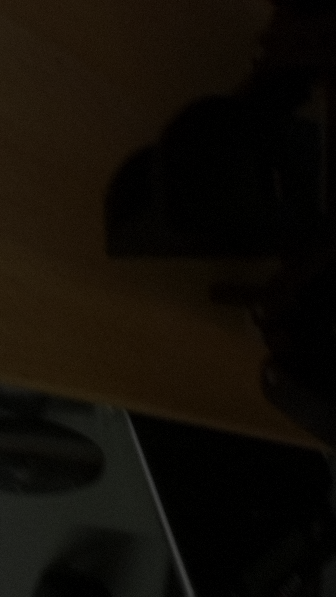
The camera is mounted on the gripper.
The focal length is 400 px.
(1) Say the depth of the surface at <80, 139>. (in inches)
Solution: 5.6
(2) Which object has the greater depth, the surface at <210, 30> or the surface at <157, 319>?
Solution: surface at <210, 30>
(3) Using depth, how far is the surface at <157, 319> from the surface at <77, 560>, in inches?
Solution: 8.4
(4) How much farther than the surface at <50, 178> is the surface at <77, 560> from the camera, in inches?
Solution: 5.5
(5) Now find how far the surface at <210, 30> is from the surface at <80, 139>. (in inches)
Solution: 3.7
